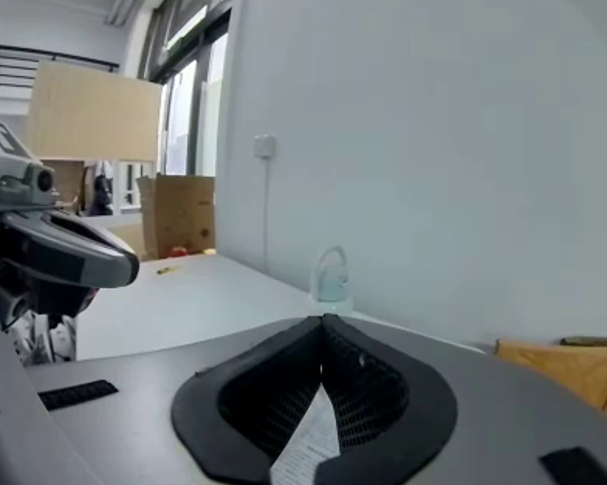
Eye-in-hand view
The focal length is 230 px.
The range from the camera to pixel column 198, row 8 is 68.8in.
Looking through the camera, pixel column 372, row 104 is about 23.9in away.
For pixel column 256, row 107 versus pixel column 510, row 327, the deeper object is pixel column 256, row 107.
The distance of pixel column 316, row 183 from pixel column 372, row 104 is about 12.6in.
